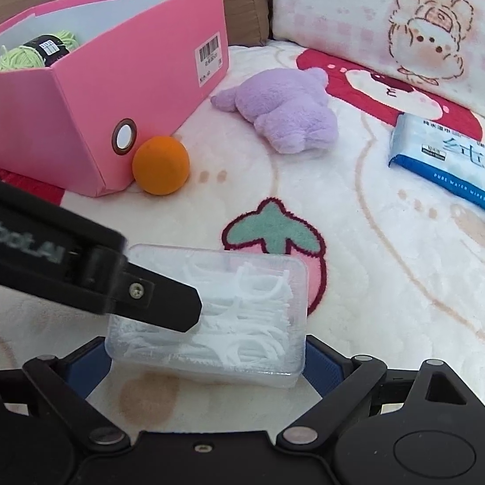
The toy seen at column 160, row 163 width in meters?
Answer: It measures about 0.04 metres.
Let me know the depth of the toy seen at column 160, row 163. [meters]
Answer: Roughly 0.21 metres from the viewpoint.
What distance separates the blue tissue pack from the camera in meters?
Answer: 0.19 metres or so.
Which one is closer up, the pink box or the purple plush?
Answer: The pink box is nearer the lens.
